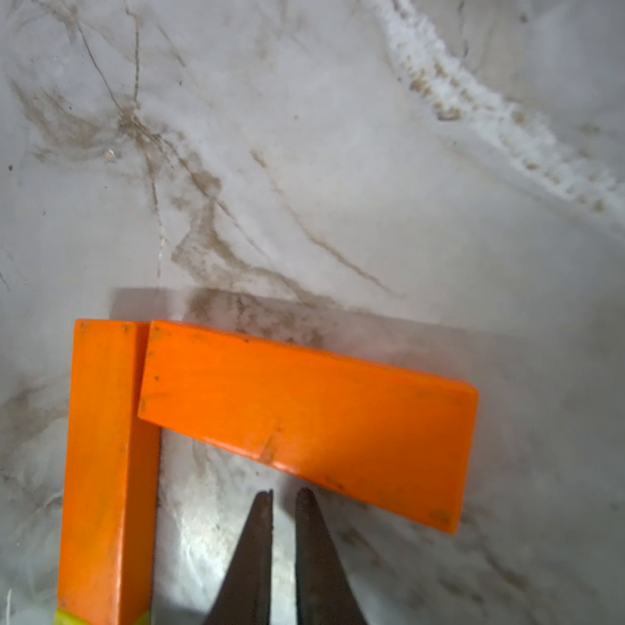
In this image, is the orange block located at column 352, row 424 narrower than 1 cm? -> No
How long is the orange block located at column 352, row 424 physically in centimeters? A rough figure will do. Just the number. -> 9
